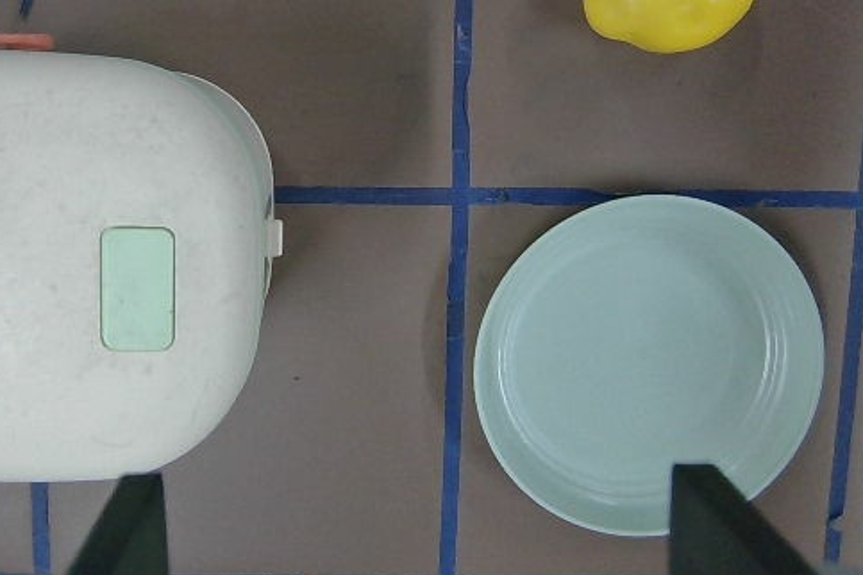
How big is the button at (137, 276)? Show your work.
Real size ≈ 4.4 cm
Endpoints: (137, 227), (137, 350)
Size in pixels = 350 - 227 = 123 px
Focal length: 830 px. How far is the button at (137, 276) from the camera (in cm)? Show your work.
Depth = focal length * real size / size in pixels = 830 * 4.4 / 123 = 29.7 cm
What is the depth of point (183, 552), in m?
0.50
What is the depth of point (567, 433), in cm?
48.5
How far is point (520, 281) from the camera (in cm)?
46.8
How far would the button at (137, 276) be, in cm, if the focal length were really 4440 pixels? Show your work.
Depth = focal length * real size / size in pixels = 4440 * 4.4 / 123 = 158.8 cm
